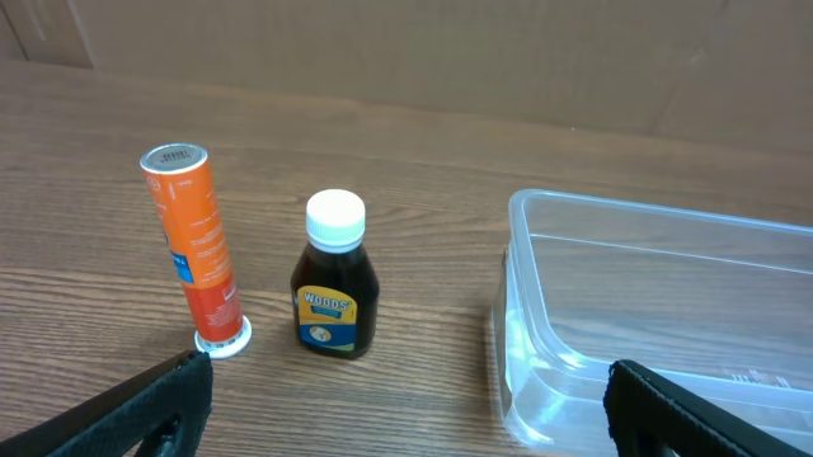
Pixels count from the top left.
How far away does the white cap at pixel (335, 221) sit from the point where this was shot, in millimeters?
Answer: approx. 202mm
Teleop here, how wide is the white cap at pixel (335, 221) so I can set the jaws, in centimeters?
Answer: approx. 2.8cm
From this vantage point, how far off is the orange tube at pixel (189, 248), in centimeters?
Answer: approx. 19.8cm
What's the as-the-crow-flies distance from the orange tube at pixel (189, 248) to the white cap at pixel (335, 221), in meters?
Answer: approx. 0.071m
